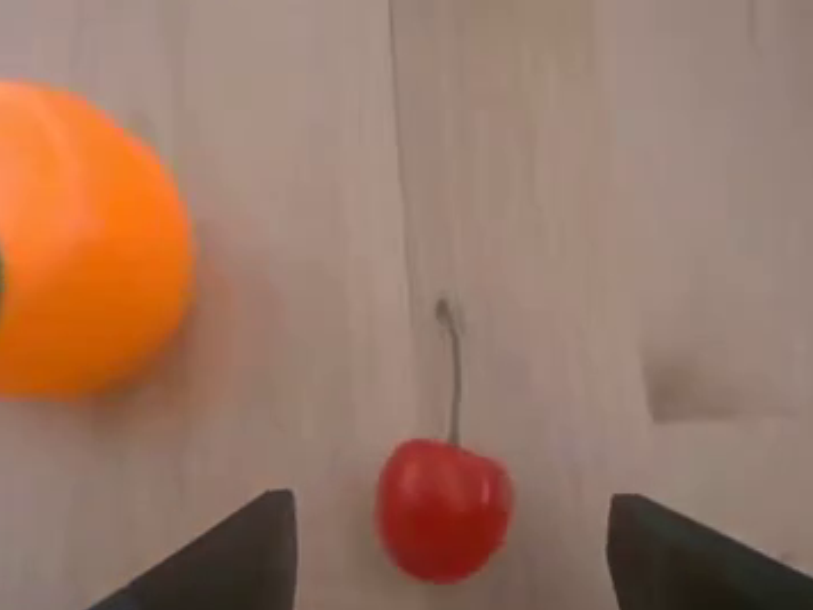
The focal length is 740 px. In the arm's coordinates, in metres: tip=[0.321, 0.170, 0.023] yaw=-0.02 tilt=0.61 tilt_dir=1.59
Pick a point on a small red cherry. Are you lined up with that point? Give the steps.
Small red cherry: pixel (444, 508)
Spot straight below the gripper: (460, 536)
Error right in the image ≈ -0.003 m
Error up in the image ≈ 0.005 m
Image right, in the arm's axes = (cos(yaw), sin(yaw)) = (cos(-0.02), sin(-0.02)) = (1.000, -0.020)
Image up, in the arm's axes = (-sin(yaw), cos(yaw)) = (0.020, 1.000)
Move = error right · image right + error up · image up = -0.003 · (1.000, -0.020) + 0.005 · (0.020, 1.000) = (-0.003, 0.005) m
Target = tip + move = (0.321, 0.170) + (-0.003, 0.005) = (0.318, 0.175) m
Distance to move = √((-0.003)² + 0.005²) = 0.006 m
Lined up (within 0.02 m)? 0.006 < 0.02, so yes
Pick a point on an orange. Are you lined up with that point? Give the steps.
Orange: pixel (14, 238)
Spot straight below the gripper: (460, 536)
Error right in the image ≈ -0.066 m
Error up in the image ≈ 0.041 m
Image right, in the arm's axes = (cos(yaw), sin(yaw)) = (cos(-0.02), sin(-0.02)) = (1.000, -0.020)
Image up, in the arm's axes = (-sin(yaw), cos(yaw)) = (0.020, 1.000)
Move = error right · image right + error up · image up = -0.066 · (1.000, -0.020) + 0.041 · (0.020, 1.000) = (-0.065, 0.042) m
Target = tip + move = (0.321, 0.170) + (-0.065, 0.042) = (0.256, 0.212) m
Distance to move = √((-0.065)² + 0.042²) = 0.077 m
Lined up (within 0.02 m)? 0.077 ≥ 0.02, so no
